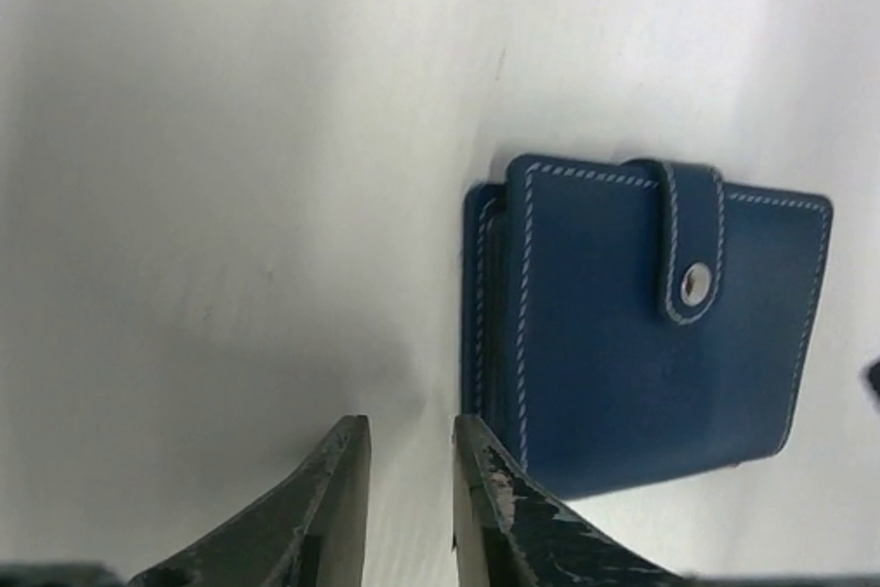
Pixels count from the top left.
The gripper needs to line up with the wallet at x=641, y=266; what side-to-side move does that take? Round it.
Roughly 5 centimetres right.
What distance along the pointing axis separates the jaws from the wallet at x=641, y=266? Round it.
4 centimetres.
